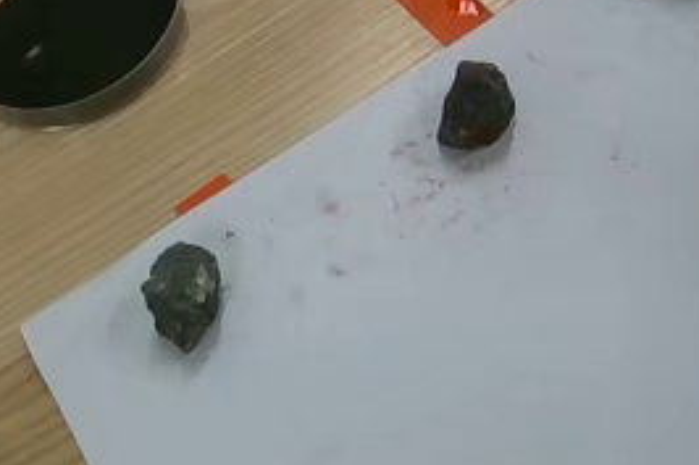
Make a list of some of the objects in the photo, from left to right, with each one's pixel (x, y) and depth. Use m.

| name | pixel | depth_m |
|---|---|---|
| dark rock | [182, 287] | 0.289 |
| dark rock | [479, 106] | 0.298 |

